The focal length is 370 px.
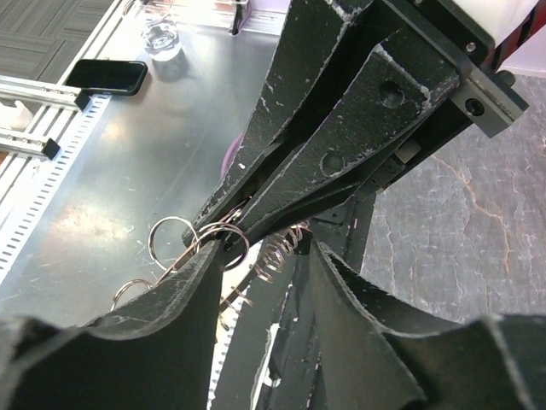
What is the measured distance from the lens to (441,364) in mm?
34

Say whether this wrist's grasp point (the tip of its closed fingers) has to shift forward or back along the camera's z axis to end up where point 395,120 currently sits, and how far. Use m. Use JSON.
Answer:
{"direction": "back", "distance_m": 0.046}

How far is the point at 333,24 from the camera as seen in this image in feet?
0.33

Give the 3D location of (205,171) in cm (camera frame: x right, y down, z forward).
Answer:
(-10.7, -5.3, 58.2)

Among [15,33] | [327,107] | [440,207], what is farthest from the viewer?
[15,33]

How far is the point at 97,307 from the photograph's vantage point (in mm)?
502

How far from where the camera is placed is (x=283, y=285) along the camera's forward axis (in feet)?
1.61

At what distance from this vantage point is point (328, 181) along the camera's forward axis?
0.419ft

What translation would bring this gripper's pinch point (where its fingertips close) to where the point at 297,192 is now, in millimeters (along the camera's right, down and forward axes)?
(12, -22, -16)

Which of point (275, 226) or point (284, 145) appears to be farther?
point (275, 226)

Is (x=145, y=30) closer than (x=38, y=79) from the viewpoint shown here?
Yes

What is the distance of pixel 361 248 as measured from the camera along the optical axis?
509mm

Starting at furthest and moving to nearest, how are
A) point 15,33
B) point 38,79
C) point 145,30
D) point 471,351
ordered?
point 15,33, point 38,79, point 145,30, point 471,351

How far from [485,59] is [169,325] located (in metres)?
0.11

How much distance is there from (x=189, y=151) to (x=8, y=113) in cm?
37.0

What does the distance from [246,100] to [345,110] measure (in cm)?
55.1

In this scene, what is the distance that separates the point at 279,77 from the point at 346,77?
0.02 metres

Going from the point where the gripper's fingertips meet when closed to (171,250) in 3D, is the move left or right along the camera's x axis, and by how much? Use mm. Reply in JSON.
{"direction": "left", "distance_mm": 143}

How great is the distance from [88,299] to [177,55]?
46.6cm

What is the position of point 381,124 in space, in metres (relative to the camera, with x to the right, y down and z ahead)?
(0.032, -0.023, 0.107)

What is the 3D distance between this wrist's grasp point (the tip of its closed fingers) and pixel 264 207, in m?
0.02

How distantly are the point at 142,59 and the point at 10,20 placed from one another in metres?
2.07

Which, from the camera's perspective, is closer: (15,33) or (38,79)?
(38,79)

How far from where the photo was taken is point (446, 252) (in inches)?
19.53

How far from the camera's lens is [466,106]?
10.7cm

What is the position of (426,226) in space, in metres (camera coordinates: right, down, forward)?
(0.214, 0.030, 0.514)

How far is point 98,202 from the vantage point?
0.57 metres
